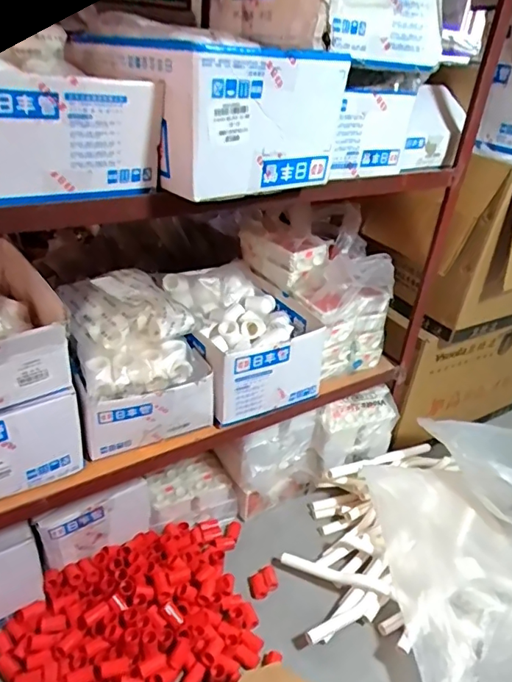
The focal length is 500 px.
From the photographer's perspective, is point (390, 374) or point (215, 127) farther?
point (390, 374)

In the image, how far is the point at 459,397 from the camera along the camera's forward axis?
1.264m

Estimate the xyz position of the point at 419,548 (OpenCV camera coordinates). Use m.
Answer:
(0.300, 0.381, 0.926)

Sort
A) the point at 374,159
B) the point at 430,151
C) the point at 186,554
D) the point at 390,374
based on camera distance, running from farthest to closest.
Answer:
the point at 390,374
the point at 186,554
the point at 430,151
the point at 374,159

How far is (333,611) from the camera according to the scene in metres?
0.888

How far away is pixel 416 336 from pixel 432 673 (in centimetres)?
58.2

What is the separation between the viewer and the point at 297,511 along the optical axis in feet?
3.575

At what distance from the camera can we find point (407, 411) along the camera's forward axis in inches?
46.09

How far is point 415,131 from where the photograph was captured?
0.808m

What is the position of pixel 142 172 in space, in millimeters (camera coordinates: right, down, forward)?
(-123, -183, 547)

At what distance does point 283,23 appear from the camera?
24.16 inches

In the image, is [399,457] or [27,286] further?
[399,457]

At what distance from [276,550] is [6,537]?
0.490 meters

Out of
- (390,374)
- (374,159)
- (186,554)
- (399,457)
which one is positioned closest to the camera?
(374,159)

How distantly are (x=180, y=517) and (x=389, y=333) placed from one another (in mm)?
563

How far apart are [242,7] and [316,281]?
0.436 m

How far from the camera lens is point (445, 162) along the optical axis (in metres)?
0.864

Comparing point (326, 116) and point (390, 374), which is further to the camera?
point (390, 374)

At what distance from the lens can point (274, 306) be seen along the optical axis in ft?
3.152

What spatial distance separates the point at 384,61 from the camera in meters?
0.628

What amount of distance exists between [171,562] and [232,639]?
16.4cm

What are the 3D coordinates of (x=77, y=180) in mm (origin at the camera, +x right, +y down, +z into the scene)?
(-197, -178, 558)

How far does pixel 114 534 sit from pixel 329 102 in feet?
2.623
